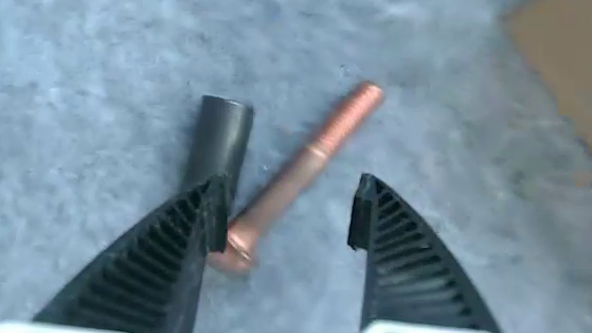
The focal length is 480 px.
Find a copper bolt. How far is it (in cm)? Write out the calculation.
Position in the image: (301, 163)
Edges: (220, 270), (368, 82)
Apparent size = sqrt((368 - 220)**2 + (270 - 82)**2) = 239 px
Real size ~ 7.5 cm
Depth = focal length * real size / apparent size = 480 * 7.5 / 239 = 15.1 cm
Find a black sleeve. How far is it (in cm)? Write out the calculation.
Position in the image: (221, 139)
Edges: (190, 146), (243, 159)
Apparent size = sqrt((243 - 190)**2 + (159 - 146)**2) = 55 px
Real size ~ 1.7 cm
Depth = focal length * real size / apparent size = 480 * 1.7 / 55 = 14.8 cm
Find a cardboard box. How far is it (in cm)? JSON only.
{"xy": [562, 44], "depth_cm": 13.5}
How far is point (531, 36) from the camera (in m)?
0.147
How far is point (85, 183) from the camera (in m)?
0.160
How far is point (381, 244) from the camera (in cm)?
9.8
